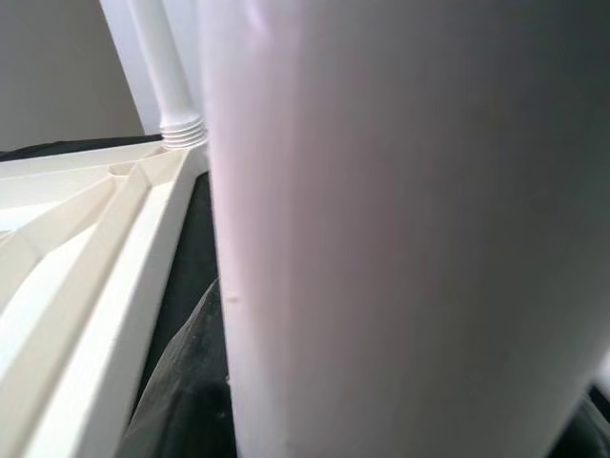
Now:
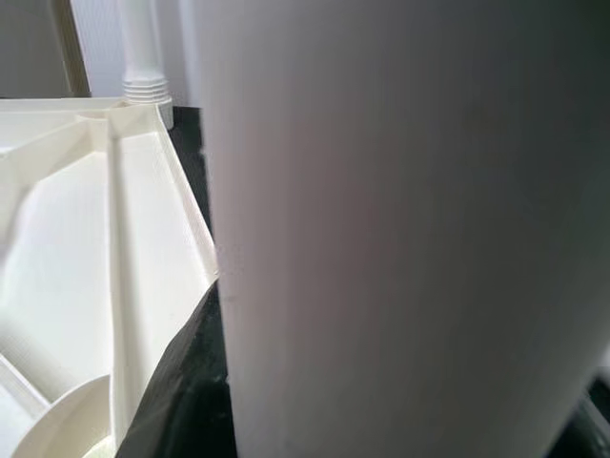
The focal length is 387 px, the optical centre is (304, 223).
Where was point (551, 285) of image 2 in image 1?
out of view
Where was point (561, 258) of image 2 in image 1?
out of view
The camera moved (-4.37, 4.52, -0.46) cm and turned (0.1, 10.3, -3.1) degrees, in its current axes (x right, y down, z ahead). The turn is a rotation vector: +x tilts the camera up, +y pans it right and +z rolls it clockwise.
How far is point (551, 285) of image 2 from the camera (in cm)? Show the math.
Match in image 1: out of view, so can't triangulate
Depth ≈ 5.5 cm
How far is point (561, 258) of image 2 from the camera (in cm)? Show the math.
Match in image 1: out of view, so can't triangulate
Depth ≈ 5.3 cm
